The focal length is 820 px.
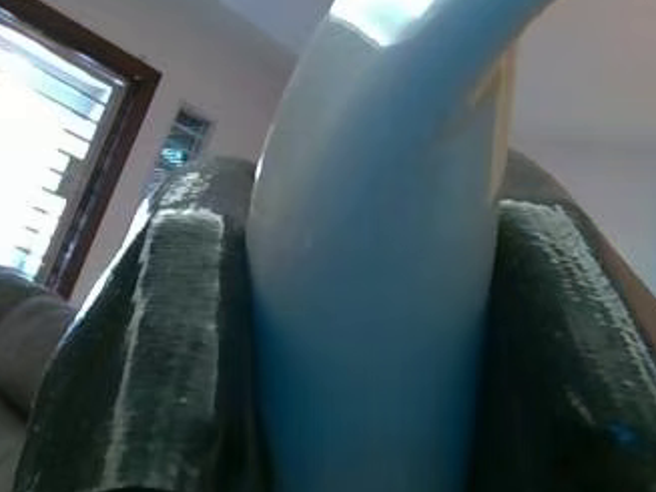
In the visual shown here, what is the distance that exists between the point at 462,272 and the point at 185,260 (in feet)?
0.073

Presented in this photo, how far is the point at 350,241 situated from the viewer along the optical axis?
0.063m

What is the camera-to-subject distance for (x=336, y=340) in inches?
2.61

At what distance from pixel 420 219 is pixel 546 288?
0.49 inches

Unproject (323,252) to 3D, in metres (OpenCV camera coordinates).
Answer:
(0.000, 0.000, 0.064)

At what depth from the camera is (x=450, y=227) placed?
0.209 feet

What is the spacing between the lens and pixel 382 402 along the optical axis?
69 millimetres

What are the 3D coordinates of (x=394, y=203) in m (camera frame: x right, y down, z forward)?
(0.005, -0.003, 0.062)

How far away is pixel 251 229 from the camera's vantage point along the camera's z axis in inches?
2.71

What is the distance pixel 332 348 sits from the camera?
6.7 cm

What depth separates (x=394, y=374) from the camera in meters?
0.068

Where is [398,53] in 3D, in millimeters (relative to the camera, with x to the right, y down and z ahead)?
(5, -14, 59)

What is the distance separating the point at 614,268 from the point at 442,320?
15mm

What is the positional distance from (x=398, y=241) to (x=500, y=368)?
0.046 ft

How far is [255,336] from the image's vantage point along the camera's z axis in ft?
0.224

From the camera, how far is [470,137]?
62 millimetres
